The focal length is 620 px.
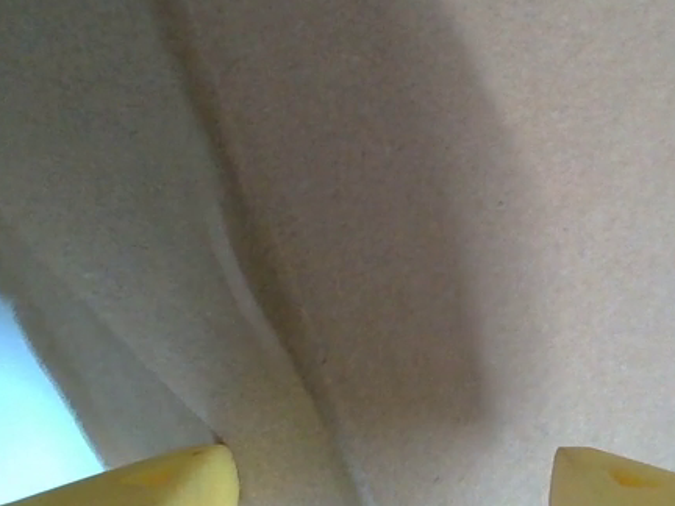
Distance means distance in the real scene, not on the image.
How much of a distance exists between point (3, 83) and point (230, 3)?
34mm

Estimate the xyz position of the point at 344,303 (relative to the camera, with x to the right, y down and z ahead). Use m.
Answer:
(0.001, 0.007, 0.087)

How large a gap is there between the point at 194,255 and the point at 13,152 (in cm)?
3.0

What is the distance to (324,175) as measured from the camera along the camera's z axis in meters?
0.08

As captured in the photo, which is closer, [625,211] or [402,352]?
[402,352]

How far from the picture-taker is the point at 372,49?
0.09 meters

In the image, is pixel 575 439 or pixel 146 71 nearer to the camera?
pixel 146 71

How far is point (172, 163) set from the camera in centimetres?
7.8

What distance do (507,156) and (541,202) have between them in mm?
12

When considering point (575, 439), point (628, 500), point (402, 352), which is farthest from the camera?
point (575, 439)

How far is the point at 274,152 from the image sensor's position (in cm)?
7.8

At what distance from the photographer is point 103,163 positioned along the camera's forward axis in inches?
3.25

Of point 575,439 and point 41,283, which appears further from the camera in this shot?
point 575,439

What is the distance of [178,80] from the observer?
73mm

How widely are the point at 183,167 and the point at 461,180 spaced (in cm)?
4.3

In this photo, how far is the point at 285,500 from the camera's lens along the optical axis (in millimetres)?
97

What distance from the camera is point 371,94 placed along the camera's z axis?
85 mm

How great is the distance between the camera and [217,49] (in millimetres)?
73

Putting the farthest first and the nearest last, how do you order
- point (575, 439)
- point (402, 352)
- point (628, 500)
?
point (575, 439), point (402, 352), point (628, 500)

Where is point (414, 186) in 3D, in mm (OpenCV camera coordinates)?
(12, -10, 92)

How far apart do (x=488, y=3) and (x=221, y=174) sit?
51 mm

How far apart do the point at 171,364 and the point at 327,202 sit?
3.5cm

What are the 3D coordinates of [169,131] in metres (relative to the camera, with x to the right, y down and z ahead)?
(-0.020, -0.015, 0.077)
